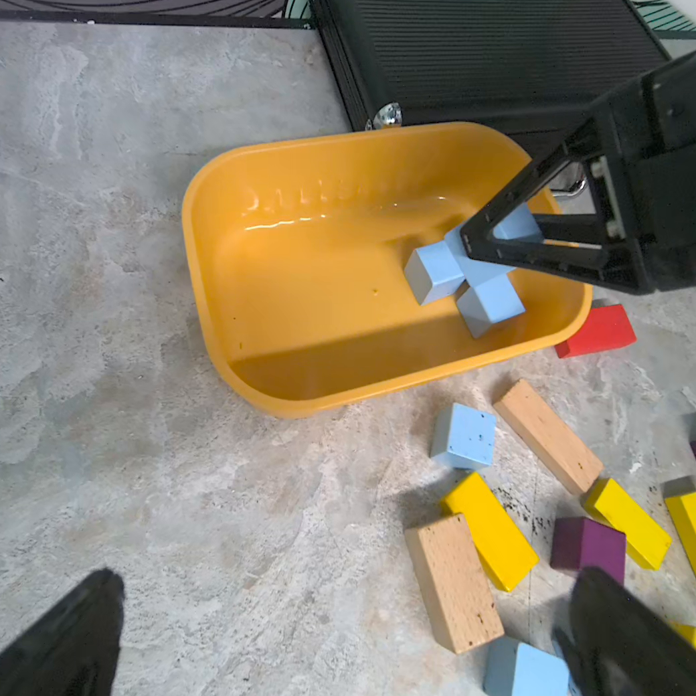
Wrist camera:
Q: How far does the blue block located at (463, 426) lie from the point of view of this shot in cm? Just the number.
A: 28
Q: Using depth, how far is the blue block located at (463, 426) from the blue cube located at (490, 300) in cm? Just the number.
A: 9
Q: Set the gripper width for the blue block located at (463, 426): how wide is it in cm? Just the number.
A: 4
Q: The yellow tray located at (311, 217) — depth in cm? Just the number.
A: 34
